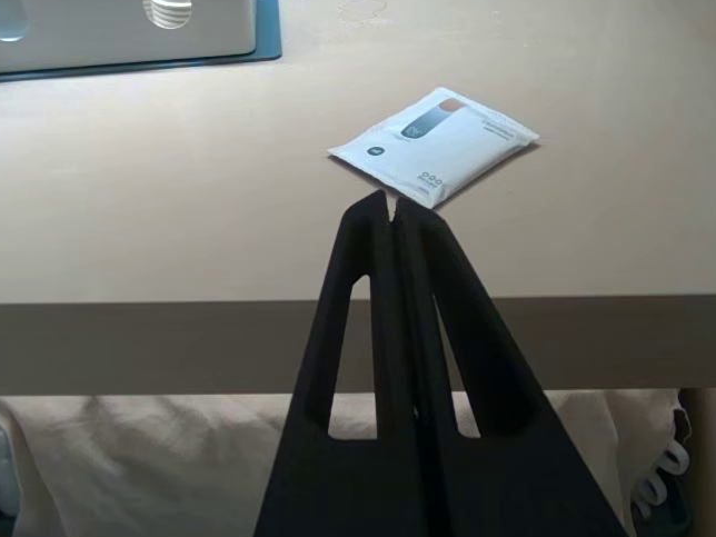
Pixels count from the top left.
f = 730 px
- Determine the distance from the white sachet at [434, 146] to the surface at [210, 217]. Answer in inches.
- Roughly 6.9 in.
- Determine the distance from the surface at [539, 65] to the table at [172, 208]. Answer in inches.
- Roughly 13.8 in.
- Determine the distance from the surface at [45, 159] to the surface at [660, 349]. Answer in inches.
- Roughly 18.2 in.
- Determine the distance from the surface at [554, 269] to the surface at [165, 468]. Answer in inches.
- Roughly 20.4 in.
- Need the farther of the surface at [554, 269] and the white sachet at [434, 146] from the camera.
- The white sachet at [434, 146] is the farther one.
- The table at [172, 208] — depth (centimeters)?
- The table at [172, 208] sits about 50.2 cm away.
